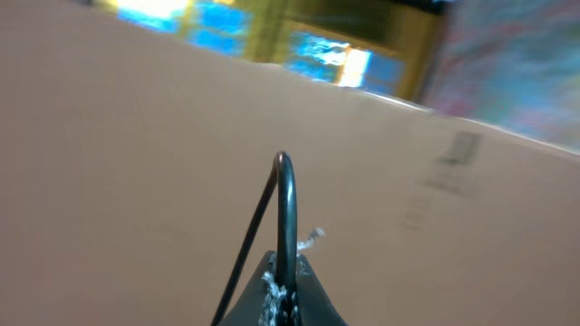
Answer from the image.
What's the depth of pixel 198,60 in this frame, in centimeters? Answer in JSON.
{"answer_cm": 46.1}

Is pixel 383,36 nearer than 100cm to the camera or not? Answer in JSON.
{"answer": false}

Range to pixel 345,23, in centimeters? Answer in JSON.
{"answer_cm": 290.4}

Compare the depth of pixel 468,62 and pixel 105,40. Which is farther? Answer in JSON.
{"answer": "pixel 468,62"}

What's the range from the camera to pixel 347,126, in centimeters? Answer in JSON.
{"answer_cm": 47.5}

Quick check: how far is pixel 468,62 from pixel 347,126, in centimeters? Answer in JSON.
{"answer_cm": 257.5}

